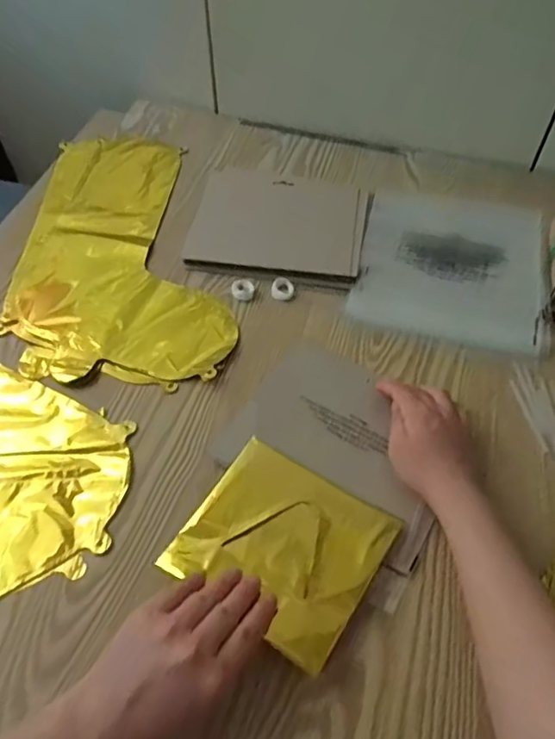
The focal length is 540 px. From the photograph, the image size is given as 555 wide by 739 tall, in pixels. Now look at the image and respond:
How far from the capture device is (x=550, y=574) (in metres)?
0.416

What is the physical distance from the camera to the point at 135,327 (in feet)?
1.857

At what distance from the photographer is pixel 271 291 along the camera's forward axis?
598mm

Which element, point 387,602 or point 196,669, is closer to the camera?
point 196,669

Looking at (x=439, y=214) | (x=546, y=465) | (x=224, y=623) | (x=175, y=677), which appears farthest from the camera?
(x=439, y=214)

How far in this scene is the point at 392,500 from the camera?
1.486ft

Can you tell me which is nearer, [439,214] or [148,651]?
[148,651]

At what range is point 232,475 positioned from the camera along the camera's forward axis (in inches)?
18.01

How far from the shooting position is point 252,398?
517 millimetres

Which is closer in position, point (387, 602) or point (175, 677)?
point (175, 677)

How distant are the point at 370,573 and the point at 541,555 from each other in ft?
0.453

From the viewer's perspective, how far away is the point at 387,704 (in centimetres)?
36.9

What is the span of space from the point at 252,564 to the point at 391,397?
0.193m

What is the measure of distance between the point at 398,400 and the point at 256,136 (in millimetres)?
491

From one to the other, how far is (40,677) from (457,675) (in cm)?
29.2

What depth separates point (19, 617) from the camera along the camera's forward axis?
15.87 inches

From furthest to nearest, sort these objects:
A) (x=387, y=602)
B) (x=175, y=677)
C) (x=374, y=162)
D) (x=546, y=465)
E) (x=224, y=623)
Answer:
(x=374, y=162), (x=546, y=465), (x=387, y=602), (x=224, y=623), (x=175, y=677)

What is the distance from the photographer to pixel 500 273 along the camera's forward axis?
0.613 metres

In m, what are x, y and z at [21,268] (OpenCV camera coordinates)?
(-0.295, -0.116, 0.621)

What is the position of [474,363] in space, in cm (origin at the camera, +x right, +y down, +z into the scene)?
(19.9, -0.7, 54.5)

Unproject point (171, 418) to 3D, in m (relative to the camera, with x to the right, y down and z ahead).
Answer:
(-0.100, 0.046, 0.507)

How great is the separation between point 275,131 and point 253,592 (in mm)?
647

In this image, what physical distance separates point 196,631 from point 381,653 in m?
0.141
